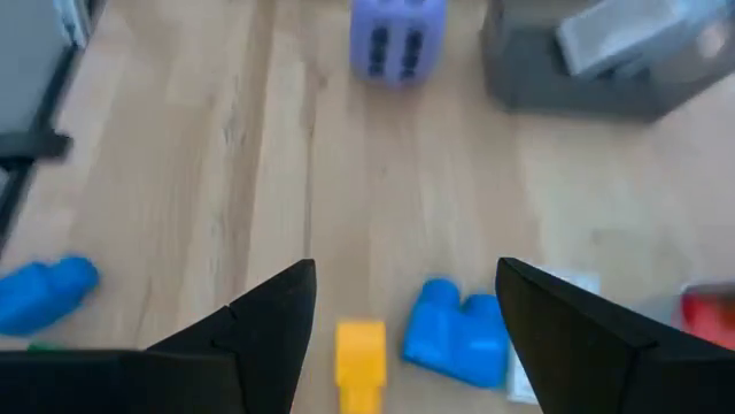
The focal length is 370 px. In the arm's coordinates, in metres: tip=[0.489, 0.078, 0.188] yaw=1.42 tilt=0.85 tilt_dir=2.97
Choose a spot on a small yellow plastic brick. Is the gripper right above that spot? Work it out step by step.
Small yellow plastic brick: pixel (361, 334)
Where the gripper would land: (380, 344)
Error right in the image ≈ -0.013 m
Error up in the image ≈ 0.005 m
Image right, in the arm's axes = (cos(yaw), sin(yaw)) = (cos(1.42), sin(1.42)) = (0.150, 0.989)
Image up, in the arm's axes = (-sin(yaw), cos(yaw)) = (-0.989, 0.150)
Move = error right × image right + error up × image up = -0.013 × (0.150, 0.989) + 0.005 × (-0.989, 0.150) = (-0.007, -0.012) m
New position = tip + move = (0.489, 0.078) + (-0.007, -0.012) = (0.482, 0.066) m
Distance to move = √((-0.007)² + (-0.012)²) = 0.014 m
Lined up (within 0.02 m)? 0.014 < 0.02, so yes
